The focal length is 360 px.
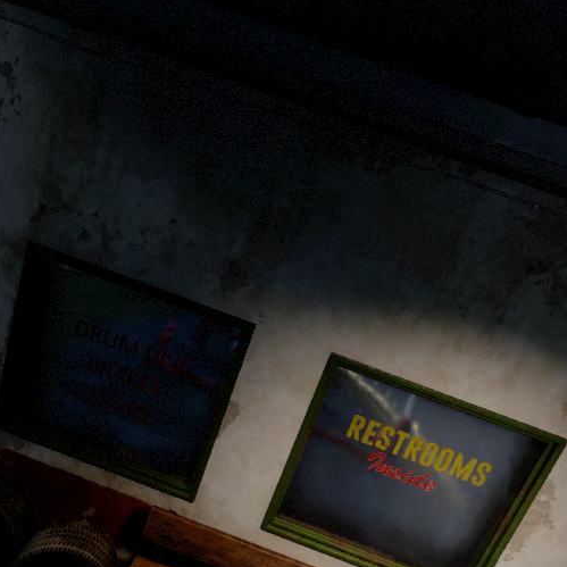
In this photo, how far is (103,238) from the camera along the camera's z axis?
101 inches

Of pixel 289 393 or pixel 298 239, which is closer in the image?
pixel 298 239

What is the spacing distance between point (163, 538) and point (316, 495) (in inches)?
48.0

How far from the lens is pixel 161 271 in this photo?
2.58 meters

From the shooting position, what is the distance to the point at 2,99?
2.45 m

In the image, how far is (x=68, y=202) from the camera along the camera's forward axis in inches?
100

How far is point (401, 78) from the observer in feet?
6.58

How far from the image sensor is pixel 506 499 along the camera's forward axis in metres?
2.72

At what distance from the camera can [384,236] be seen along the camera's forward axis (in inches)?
93.7

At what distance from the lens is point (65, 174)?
251 cm

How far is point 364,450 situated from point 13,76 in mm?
3587

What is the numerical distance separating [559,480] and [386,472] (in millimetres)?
1196

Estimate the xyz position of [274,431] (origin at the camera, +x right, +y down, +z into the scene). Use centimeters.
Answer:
(-7, 111, 274)

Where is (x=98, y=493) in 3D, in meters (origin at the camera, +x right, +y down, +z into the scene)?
(-1.52, 1.72, 3.02)

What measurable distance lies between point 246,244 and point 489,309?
5.52 ft

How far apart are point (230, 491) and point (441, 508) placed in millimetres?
1634

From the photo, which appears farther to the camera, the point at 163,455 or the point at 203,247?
the point at 163,455

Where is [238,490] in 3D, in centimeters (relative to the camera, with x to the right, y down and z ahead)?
(-36, 162, 288)

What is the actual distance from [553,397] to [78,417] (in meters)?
3.54

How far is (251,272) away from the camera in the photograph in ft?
8.26

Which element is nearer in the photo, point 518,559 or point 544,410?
point 544,410
